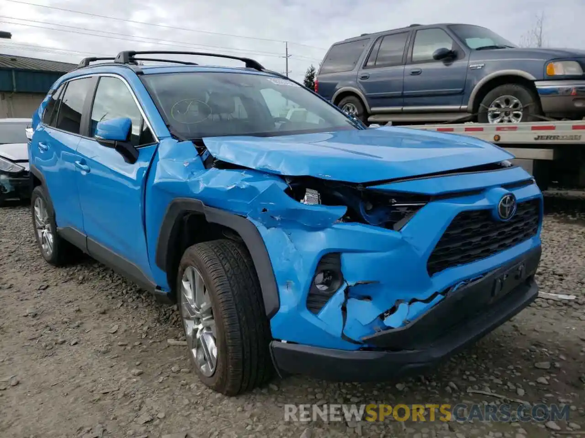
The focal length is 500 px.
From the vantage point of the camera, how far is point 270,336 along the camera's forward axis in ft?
7.63

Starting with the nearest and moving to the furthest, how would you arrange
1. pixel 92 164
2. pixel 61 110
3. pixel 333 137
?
1. pixel 333 137
2. pixel 92 164
3. pixel 61 110

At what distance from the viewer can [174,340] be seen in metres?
3.22

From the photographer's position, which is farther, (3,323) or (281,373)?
(3,323)

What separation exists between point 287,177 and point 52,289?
9.94ft

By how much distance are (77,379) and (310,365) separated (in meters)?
1.49

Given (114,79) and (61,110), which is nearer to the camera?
(114,79)

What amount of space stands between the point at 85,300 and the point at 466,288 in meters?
3.03

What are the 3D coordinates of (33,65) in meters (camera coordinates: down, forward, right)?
(-9.27, 30.28, -15.64)

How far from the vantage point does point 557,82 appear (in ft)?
18.4

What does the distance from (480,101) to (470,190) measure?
4907mm

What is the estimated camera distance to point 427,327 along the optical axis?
6.61 ft

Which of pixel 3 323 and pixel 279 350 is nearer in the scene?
pixel 279 350

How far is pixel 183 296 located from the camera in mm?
2742

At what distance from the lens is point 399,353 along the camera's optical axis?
6.59 feet

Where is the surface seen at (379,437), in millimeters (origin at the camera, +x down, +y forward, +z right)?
(973, 2230, 385)

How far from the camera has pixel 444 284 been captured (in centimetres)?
206

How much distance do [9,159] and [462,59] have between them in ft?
23.8

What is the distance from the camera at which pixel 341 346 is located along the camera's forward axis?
2.00 m

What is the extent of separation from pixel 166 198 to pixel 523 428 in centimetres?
206

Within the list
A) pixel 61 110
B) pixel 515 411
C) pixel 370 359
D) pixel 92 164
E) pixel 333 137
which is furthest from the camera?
pixel 61 110

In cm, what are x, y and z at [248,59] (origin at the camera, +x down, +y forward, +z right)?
(-136, 427, -37)

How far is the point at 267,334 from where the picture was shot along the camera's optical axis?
232 centimetres
